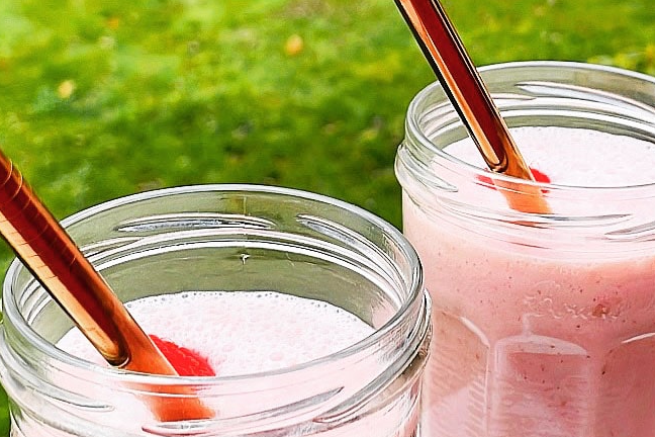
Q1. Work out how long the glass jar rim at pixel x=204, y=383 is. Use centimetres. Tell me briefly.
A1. 9 centimetres or so.

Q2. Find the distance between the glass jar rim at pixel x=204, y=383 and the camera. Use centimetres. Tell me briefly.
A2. Around 38 centimetres.

